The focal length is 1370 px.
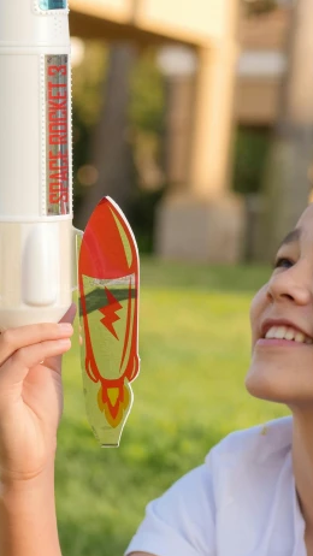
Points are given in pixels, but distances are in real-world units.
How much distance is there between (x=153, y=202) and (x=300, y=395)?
646 inches

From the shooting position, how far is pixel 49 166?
1601mm

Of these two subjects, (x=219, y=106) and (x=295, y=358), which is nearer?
(x=295, y=358)

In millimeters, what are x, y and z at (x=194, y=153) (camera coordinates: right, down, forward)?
(407, -1334, 14761)

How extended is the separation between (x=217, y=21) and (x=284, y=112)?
7.08ft

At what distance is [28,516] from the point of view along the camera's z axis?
1781 mm

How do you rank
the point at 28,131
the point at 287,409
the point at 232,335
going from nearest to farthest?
the point at 28,131, the point at 287,409, the point at 232,335

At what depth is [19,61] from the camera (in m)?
1.58

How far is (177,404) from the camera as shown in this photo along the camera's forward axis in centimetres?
560

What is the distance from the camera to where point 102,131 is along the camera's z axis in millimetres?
16788

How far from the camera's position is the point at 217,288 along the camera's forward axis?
10479mm

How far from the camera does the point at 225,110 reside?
14.8m

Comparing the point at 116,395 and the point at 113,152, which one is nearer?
the point at 116,395

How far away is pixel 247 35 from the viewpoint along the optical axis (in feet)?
66.8

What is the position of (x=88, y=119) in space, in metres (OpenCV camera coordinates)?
(-1.19, -2.78, 24.29)

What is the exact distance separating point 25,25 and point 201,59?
13306 millimetres

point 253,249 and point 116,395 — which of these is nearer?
point 116,395

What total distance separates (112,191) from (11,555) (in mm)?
15307

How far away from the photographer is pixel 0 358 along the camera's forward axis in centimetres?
166

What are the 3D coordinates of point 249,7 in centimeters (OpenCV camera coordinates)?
(205, -594, 3037)

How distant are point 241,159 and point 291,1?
9.79 m

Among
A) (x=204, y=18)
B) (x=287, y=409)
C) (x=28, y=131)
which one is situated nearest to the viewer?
(x=28, y=131)

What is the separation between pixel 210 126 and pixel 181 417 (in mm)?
9753
